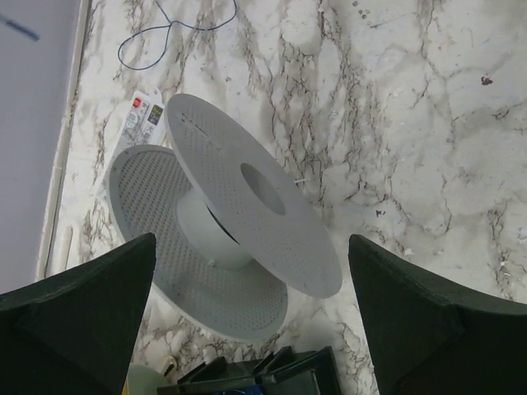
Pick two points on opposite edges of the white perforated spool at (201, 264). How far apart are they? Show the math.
Actual span ≈ 17.2 cm
Opposite edges: (114, 161), (264, 337)
Span in pixels = √((264 - 114)² + (337 - 161)²) = 231 px
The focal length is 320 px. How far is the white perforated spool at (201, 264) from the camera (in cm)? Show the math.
Depth = focal length · actual span / span in pixels = 320 · 17.2 / 231 = 23.8 cm
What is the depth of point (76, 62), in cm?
53.4
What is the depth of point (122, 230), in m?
0.198
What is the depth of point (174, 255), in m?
0.223
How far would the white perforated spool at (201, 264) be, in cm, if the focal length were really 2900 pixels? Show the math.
Depth = focal length · actual span / span in pixels = 2900 · 17.2 / 231 = 215.9 cm
